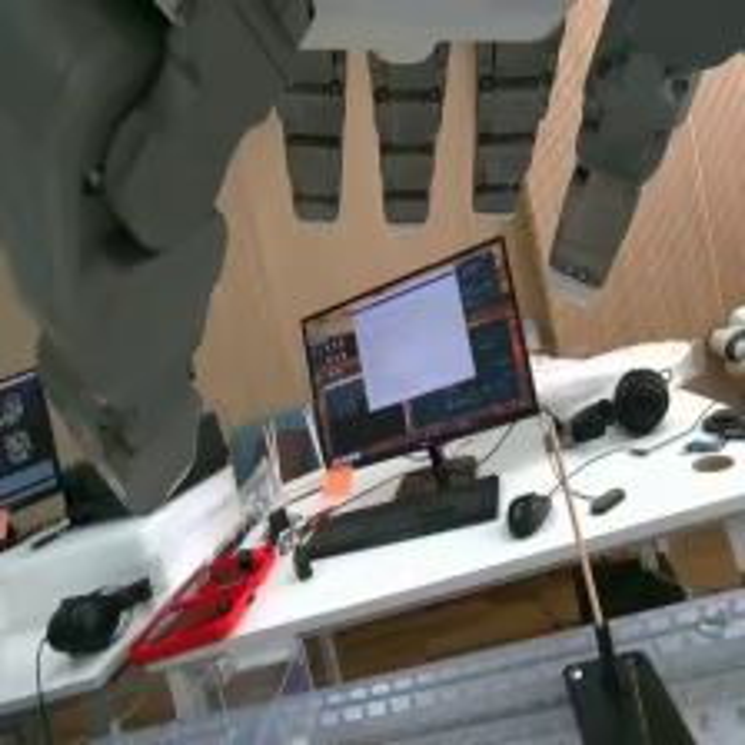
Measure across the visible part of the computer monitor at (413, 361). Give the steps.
Actual span ≈ 51.8 cm
Endpoints: (315, 384), (519, 338)
Apparent span = √((519 - 315)² + (384 - 338)²) = 209 px
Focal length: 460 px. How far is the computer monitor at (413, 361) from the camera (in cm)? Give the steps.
Distance = focal length × actual span / apparent span = 460 × 51.8 / 209 = 114.0 cm
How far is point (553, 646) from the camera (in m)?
0.429
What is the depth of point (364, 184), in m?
2.791
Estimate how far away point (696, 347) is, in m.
1.105
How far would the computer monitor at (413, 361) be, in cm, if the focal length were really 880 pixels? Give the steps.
Distance = focal length × actual span / apparent span = 880 × 51.8 / 209 = 218.1 cm
